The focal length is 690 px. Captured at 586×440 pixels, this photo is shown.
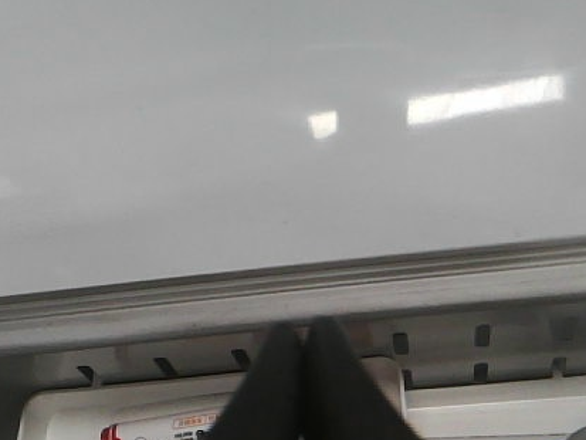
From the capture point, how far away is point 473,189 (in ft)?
0.696

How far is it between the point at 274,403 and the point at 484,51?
0.494ft

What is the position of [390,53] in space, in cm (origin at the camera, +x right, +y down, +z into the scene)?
(3.0, -5.1, 20.8)

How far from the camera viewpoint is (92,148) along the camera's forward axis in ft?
0.737

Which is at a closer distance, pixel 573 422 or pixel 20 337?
pixel 20 337

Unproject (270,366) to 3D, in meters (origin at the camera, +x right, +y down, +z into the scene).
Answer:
(-0.003, 0.020, 0.096)

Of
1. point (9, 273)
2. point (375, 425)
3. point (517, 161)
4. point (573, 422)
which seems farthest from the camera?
point (573, 422)

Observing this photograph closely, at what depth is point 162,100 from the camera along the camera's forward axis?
8.63 inches

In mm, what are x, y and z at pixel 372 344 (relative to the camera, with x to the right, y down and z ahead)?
(39, 61, 345)

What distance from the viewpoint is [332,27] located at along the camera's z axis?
0.209m

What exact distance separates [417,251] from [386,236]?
0.011 meters

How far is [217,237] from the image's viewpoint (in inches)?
8.86

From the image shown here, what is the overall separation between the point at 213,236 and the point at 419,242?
0.066 metres

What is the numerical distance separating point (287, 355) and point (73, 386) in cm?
30.8

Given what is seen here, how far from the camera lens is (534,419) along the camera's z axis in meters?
0.364

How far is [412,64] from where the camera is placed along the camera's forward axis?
0.682ft

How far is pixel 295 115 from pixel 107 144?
6.2 centimetres

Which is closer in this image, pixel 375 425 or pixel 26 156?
pixel 375 425

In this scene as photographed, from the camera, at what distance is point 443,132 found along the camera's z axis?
0.691ft

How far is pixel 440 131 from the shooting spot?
8.29 inches

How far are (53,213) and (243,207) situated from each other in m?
0.063

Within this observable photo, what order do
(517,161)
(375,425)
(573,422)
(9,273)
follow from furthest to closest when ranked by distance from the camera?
(573,422)
(9,273)
(517,161)
(375,425)

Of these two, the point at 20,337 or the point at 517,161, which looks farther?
the point at 20,337
